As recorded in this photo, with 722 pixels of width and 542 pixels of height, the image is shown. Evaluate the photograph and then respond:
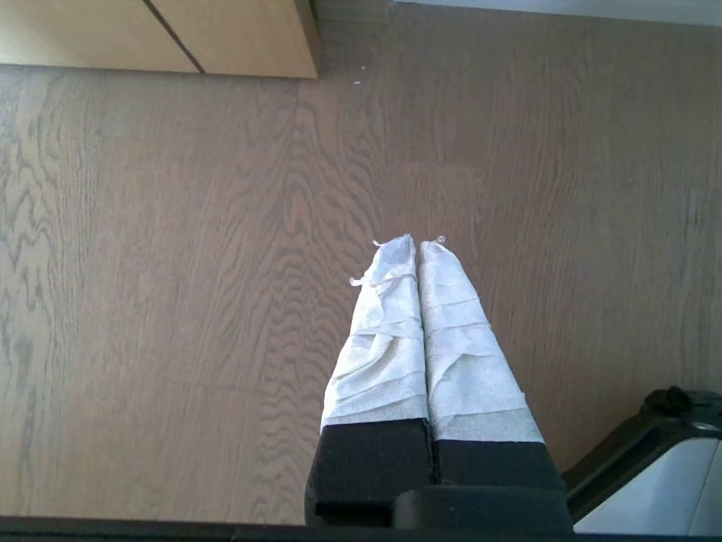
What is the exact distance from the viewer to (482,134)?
69.0cm

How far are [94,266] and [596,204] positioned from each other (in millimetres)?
707

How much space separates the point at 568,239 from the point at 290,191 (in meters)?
0.390

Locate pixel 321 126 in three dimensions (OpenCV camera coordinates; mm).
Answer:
(-56, -205, 701)

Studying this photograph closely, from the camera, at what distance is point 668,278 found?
660 mm

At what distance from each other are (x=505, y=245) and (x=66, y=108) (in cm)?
66.1

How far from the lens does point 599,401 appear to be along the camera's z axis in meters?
0.650

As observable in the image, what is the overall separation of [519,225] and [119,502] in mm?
667

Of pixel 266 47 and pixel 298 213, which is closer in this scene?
pixel 266 47

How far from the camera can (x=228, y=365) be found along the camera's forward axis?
0.676m

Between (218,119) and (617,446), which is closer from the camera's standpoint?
(617,446)

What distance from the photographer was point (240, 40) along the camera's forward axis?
1.968 ft

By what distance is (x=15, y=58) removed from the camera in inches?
27.28

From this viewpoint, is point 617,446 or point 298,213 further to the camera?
point 298,213

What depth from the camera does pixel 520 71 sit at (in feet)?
2.278

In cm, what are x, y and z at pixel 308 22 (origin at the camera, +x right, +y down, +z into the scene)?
(-6.2, -29.6, 58.6)

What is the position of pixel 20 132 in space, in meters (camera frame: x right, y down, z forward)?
(-0.496, -0.202, 0.718)

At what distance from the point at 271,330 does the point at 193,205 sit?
8.23 inches

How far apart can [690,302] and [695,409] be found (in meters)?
0.169

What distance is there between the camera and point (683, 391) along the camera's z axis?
0.588 meters

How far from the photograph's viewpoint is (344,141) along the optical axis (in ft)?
2.290
